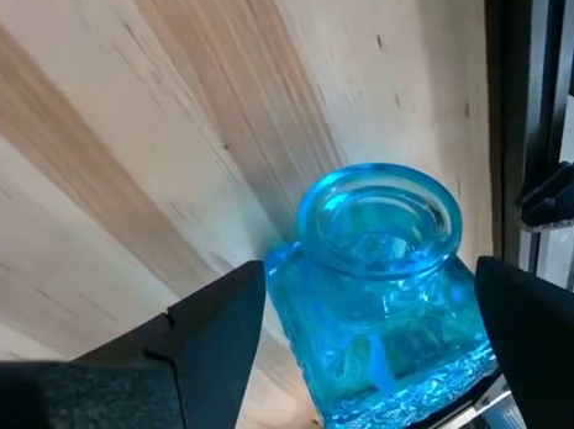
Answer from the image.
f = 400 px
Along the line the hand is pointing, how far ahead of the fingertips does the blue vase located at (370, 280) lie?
1.0 centimetres
